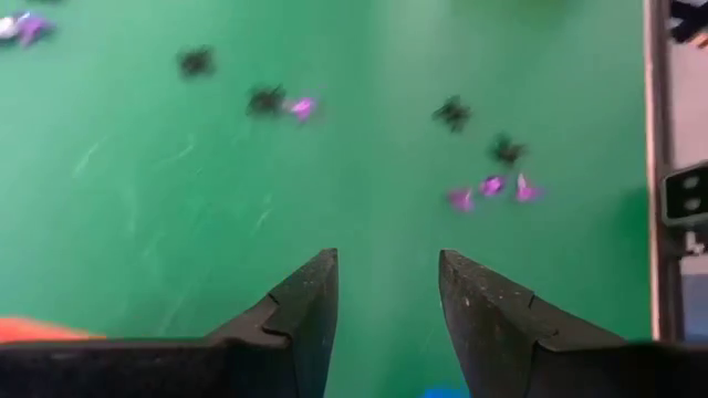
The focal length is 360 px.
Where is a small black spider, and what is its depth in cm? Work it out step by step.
Position in the image: (454, 112)
Edges: (443, 103), (463, 124)
Size in the image = sqrt((463 - 443)**2 + (124 - 103)**2) = 29 px
Real size ~ 2.4 cm
Distance from the camera = focal length * real size / size in the image = 360 * 2.4 / 29 = 29.8 cm
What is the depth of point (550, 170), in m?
0.296
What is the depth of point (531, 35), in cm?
33.5
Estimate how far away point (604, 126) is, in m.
0.314
